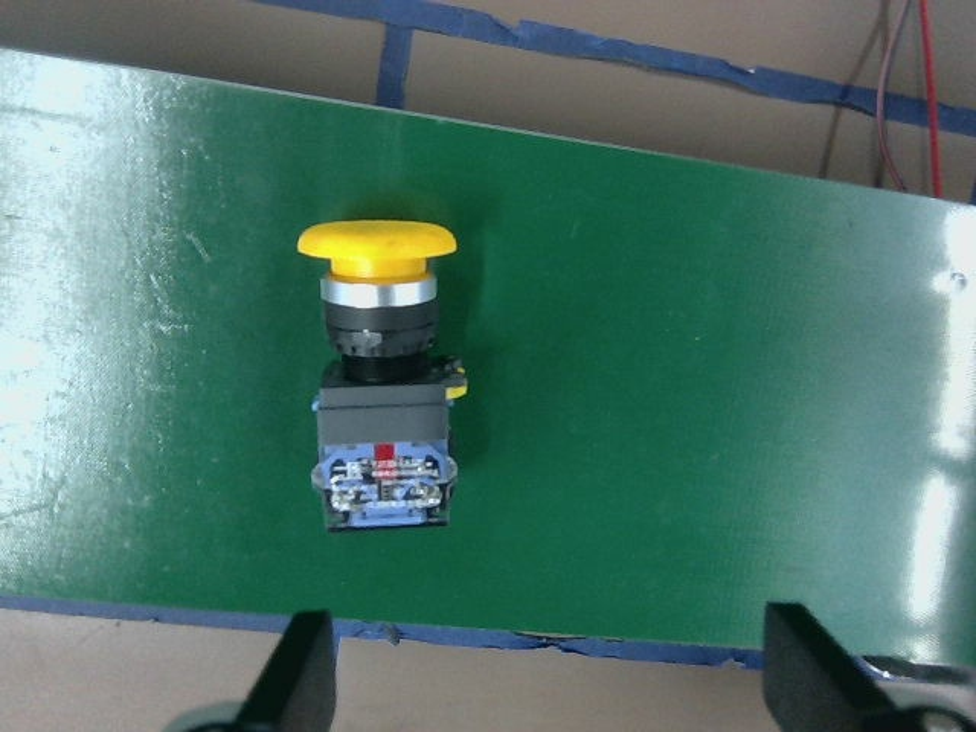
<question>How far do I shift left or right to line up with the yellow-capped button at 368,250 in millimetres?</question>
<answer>Left by 41 mm.</answer>
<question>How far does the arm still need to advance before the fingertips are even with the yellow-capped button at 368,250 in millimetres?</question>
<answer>18 mm.</answer>
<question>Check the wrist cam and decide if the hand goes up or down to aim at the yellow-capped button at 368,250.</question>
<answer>Up.</answer>
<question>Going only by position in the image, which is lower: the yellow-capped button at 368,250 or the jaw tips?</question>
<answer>The jaw tips.</answer>
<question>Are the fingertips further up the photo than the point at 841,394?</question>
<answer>No.</answer>
